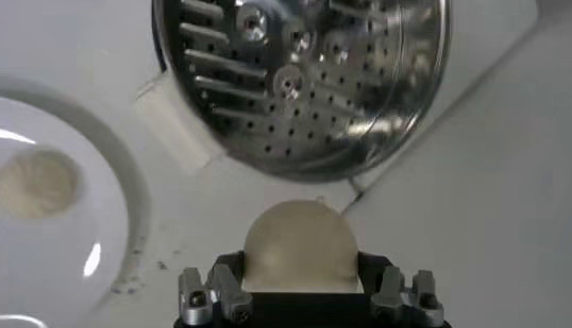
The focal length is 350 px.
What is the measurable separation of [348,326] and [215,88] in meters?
0.283

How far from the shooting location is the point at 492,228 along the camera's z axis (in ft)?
2.102

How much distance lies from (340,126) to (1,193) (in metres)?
0.430

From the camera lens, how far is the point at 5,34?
40.8 cm

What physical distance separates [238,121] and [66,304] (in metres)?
0.371

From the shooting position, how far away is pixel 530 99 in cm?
67.3

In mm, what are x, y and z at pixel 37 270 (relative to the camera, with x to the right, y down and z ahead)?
(-335, 143, 458)

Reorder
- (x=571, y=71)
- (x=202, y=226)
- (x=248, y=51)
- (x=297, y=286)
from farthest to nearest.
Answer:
1. (x=571, y=71)
2. (x=202, y=226)
3. (x=248, y=51)
4. (x=297, y=286)

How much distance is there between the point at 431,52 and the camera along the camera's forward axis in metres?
0.381

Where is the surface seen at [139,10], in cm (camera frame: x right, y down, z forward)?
(-18.9, -19.8, 45.3)

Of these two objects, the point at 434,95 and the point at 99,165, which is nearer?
the point at 434,95

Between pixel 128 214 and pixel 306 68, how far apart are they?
32.3 centimetres

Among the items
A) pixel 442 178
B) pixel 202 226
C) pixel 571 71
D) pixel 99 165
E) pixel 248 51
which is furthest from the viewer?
pixel 571 71

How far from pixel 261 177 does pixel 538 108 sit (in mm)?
531

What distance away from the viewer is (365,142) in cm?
39.8

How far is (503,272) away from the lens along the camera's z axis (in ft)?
2.218

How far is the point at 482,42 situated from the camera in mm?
664

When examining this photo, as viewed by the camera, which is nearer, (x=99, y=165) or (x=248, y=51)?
(x=248, y=51)

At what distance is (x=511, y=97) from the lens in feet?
2.339

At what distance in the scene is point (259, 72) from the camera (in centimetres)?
37.8

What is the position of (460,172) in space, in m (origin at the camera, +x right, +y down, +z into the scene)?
(0.299, 0.015, 0.594)

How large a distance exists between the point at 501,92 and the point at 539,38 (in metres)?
0.137

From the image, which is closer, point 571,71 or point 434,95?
point 434,95
